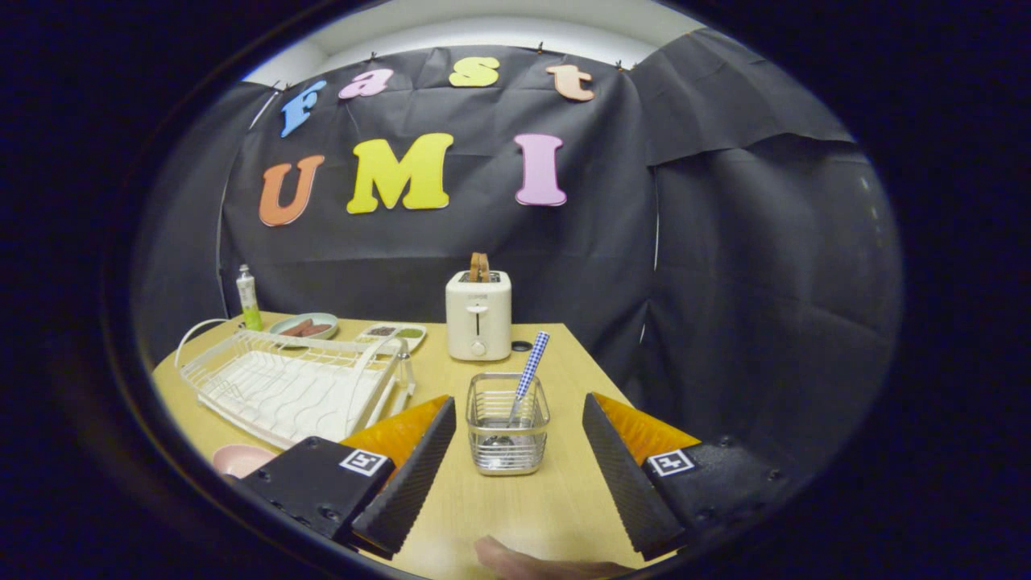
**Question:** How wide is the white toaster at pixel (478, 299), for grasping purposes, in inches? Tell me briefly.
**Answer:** The real-world width of the white toaster at pixel (478, 299) is close to 4.6 in.

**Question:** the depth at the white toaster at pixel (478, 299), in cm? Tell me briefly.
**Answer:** The white toaster at pixel (478, 299) appears at a camera distance of 45.1 cm.

